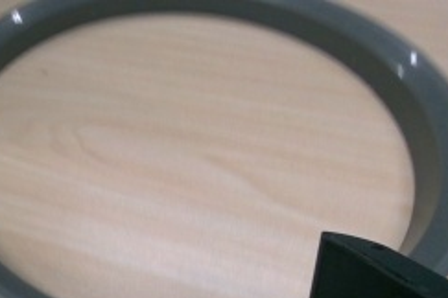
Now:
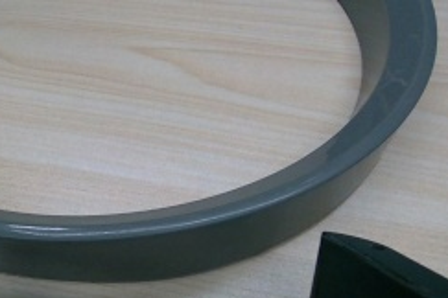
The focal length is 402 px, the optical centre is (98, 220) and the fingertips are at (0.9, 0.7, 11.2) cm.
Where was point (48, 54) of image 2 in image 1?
[134, 157]
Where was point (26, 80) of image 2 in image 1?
[115, 181]
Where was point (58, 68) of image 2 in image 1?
[142, 172]
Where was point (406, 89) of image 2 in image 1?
out of view
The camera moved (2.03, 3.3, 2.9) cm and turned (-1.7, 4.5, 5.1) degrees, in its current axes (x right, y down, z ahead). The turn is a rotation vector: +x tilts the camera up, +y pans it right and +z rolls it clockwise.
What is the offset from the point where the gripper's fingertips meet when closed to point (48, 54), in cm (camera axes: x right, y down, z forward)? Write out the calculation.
Match in image 1: (134, 157)
Lens distortion: small
Corrected for the turn = (134, 157) rotated by (1.7, -4.5, -5.1) degrees = (96, 143)
Disparity in y = 143 - 54 = 89 px
Pixels from centre = 143 - 220 = -77 px
Depth = (focal length * move down - pixels from centre * move ahead) / disparity = (402 * 3.3 - (-77) * 2.9) / 89 = (1326.6 - (-223.3)) / 89 = 1549.9 / 89 = 17.4 cm
Right of the camera = (x - centre x) * depth / focal length = (48 - 98) * 17.4 / 402 = -2.2 cm
Down from the camera = (y - centre y) * depth / focal length = (54 - 220) * 17.4 / 402 = -7.2 cm
From the fingertips = (right, down, depth) - fingertips = (-2.2, -7.2, 17.4) - (0.9, 0.7, 11.2) = (-3.1, -7.9, 6.2) cm
Between the fingers? no
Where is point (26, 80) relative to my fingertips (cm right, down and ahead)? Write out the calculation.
Match in image 1: (115, 181)
Lens distortion: small
Corrected for the turn = (115, 181) rotated by (1.7, -4.5, -5.1) degrees = (79, 169)
Disparity in y = 169 - 80 = 89 px
Pixels from centre = 169 - 220 = -51 px
Depth = (focal length * move down - pixels from centre * move ahead) / disparity = (402 * 3.3 - (-51) * 2.9) / 89 = (1326.6 - (-147.9)) / 89 = 1474.5 / 89 = 16.6 cm
Right of the camera = (x - centre x) * depth / focal length = (26 - 98) * 16.6 / 402 = -3.0 cm
Down from the camera = (y - centre y) * depth / focal length = (80 - 220) * 16.6 / 402 = -5.8 cm
From the fingertips = (right, down, depth) - fingertips = (-3.0, -5.8, 16.6) - (0.9, 0.7, 11.2) = (-3.9, -6.5, 5.4) cm
Between the fingers? no
